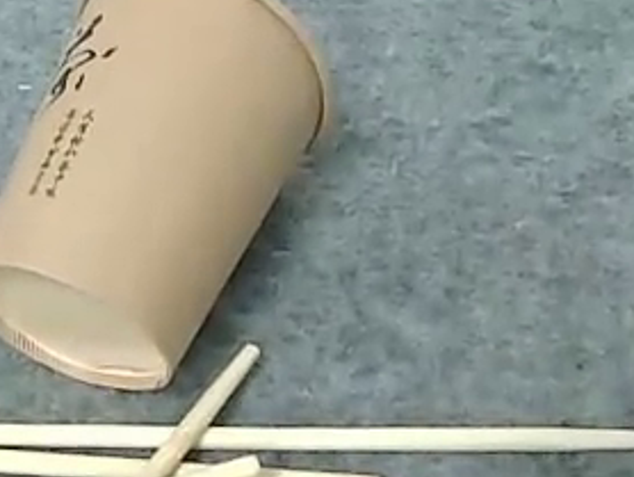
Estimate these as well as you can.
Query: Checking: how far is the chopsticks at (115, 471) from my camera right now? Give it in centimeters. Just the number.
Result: 22.5
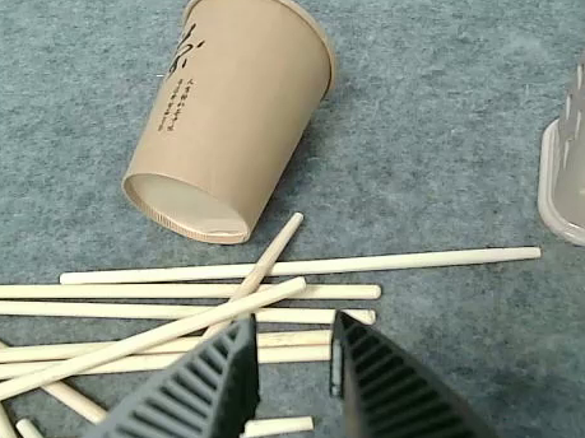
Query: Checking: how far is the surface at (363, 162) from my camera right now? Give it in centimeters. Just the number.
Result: 25.0
